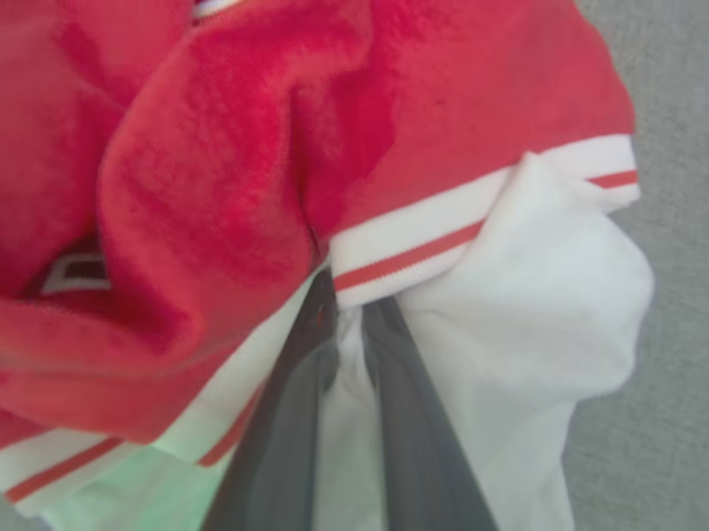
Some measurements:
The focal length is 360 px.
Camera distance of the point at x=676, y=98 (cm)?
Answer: 10.3 centimetres.
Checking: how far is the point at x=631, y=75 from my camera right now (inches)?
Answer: 4.1 inches.
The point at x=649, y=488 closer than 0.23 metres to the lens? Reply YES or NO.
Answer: YES.
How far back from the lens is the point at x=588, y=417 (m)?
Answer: 0.102 metres.
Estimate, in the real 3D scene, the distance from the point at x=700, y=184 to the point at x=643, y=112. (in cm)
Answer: 2.7 centimetres.
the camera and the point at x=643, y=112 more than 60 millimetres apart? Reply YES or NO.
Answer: YES.
